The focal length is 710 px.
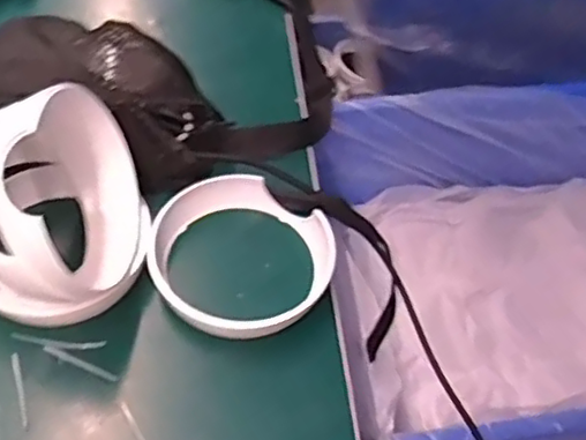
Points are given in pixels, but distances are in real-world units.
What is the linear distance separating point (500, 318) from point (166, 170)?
0.54 metres

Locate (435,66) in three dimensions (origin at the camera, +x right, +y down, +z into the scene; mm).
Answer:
(190, -206, 965)

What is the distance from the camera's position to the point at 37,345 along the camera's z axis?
42.2 cm

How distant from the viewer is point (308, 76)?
0.63 m

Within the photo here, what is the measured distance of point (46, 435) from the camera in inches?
15.44

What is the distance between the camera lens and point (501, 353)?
0.85m

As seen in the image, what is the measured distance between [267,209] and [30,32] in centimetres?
21.6

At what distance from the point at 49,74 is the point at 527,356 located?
64.8cm

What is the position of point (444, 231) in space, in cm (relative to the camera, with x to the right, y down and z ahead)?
(19.7, 1.5, 93.7)

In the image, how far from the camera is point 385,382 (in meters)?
0.65

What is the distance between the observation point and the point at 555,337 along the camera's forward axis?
883 millimetres

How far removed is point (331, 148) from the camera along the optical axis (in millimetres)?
848

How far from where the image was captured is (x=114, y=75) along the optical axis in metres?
0.49

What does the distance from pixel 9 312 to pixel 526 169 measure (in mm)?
752

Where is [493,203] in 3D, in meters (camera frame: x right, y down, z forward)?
(0.257, -0.021, 0.930)

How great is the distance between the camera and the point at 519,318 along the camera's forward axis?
88.8 centimetres

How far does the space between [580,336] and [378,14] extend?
48.8cm
